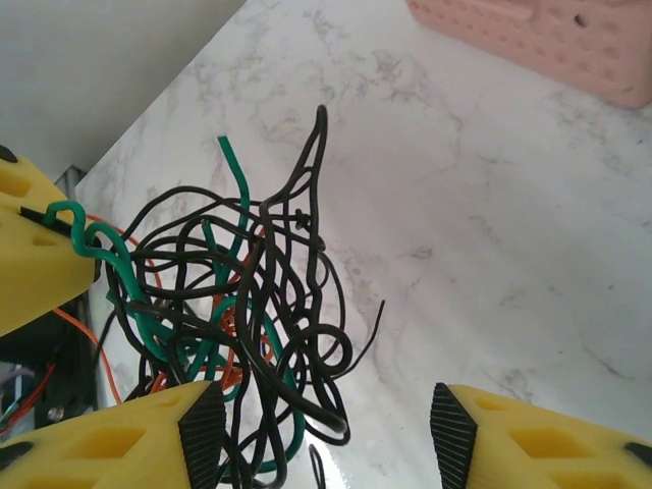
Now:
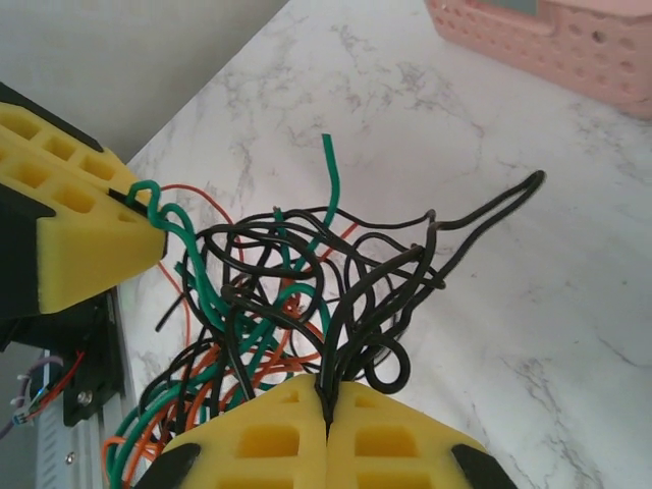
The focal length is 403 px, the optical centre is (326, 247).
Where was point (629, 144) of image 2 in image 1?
[614, 136]
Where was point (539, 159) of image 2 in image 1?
[520, 153]
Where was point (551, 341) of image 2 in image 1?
[534, 351]
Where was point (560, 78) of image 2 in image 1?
[541, 66]
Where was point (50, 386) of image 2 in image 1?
[21, 401]
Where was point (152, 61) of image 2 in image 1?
[118, 53]
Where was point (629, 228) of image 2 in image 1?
[614, 228]
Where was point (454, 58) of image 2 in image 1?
[431, 45]
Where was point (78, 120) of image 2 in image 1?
[43, 117]
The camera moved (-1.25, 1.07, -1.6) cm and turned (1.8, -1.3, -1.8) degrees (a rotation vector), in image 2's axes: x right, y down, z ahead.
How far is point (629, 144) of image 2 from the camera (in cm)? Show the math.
In image 1: (614, 136)
Lens distortion: small
With the camera's turn undone = (614, 136) rotated by (-1.8, 1.3, 1.8) degrees = (629, 157)
Disparity in y = 157 - 144 = 13 px
Pixels from centre = 157 - 247 = -90 px
Depth = (focal length · move down - pixels from centre · move ahead) / disparity = (403 · 1.07 - (-90) · (-1.6)) / 13 = (431.21 - 144) / 13 = 287.21 / 13 = 22.1 cm
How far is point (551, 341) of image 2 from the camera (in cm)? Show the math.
In image 1: (534, 351)
Lens distortion: small
With the camera's turn undone = (534, 351) rotated by (-1.8, 1.3, 1.8) degrees = (544, 373)
Disparity in y = 373 - 341 = 32 px
Pixels from centre = 373 - 247 = 126 px
Depth = (focal length · move down - pixels from centre · move ahead) / disparity = (403 · 1.07 - 126 · (-1.6)) / 32 = (431.21 - (-201.6)) / 32 = 632.81 / 32 = 19.8 cm
